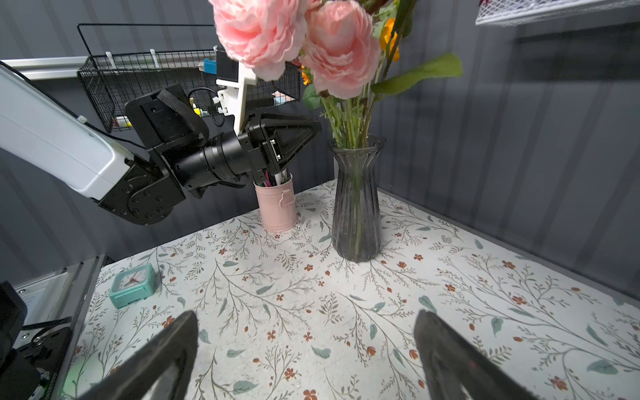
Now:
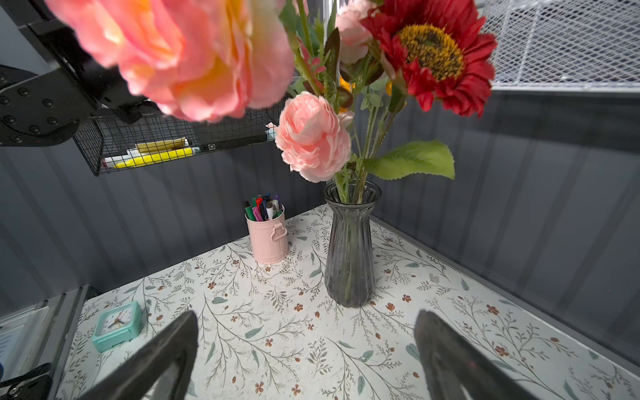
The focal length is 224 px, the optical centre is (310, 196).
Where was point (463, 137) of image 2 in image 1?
[475, 92]
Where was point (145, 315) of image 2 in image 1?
[159, 278]
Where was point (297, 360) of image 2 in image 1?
[308, 312]
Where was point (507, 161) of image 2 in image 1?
[522, 111]
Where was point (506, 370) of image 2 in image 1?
[524, 317]
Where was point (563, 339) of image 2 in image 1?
[585, 288]
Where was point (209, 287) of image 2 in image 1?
[220, 253]
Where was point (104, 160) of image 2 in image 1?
[116, 119]
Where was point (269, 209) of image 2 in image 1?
[277, 175]
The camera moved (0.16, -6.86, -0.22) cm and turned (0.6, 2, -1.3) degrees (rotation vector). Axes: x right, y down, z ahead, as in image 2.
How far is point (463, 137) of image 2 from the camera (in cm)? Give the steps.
Match in image 1: (475, 92)
Lens distortion: small, but non-square pixels can throw off triangulation
Depth by eye: about 46.9 cm
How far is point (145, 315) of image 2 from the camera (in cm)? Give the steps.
Match in image 1: (159, 278)
Lens distortion: small, but non-square pixels can throw off triangulation
Depth by eye: about 44.1 cm
